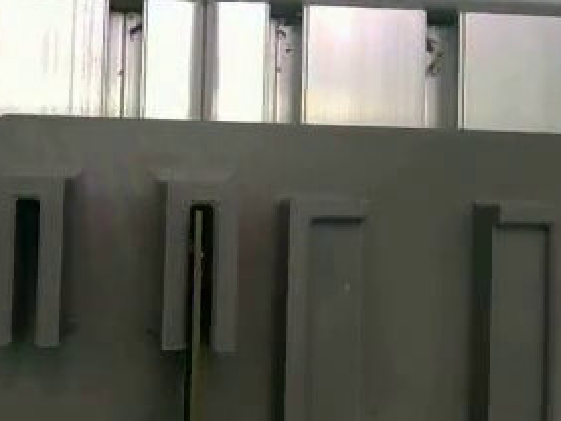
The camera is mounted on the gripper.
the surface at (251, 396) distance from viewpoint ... 18.8 cm
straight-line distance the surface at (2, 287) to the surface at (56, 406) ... 3.8 cm
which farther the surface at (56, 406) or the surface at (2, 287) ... the surface at (56, 406)
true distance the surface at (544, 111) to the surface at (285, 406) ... 9.9 cm
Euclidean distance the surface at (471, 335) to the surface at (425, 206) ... 3.2 cm
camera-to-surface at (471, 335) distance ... 19.8 cm
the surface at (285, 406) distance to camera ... 17.9 cm
